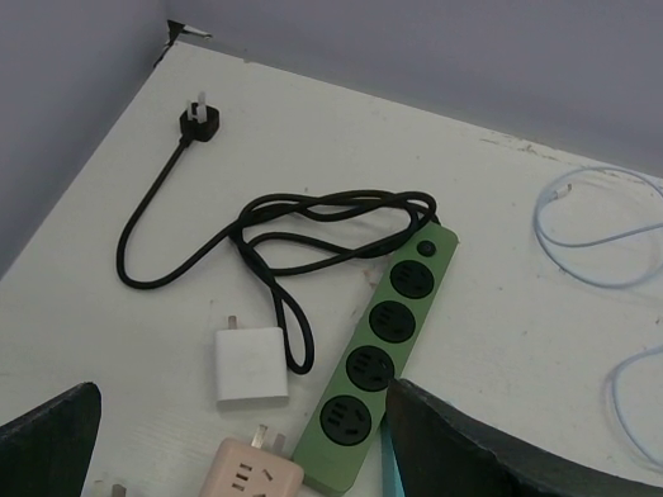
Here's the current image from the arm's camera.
**Question:** Is the white charger skinnier than 30 mm? Yes or no?
**Answer:** No.

**Question:** At a 80 mm opening, is the green power strip narrow enough for the gripper fingers? Yes or no?
**Answer:** Yes.

**Question:** The spot occupied by the green power strip at <337, 436> is where the white charger at <251, 355> needs to end up; what move in the camera's left/right, up/down and forward/back directions gets it there?
**Answer:** Right 61 mm, then down 54 mm, then back 26 mm.

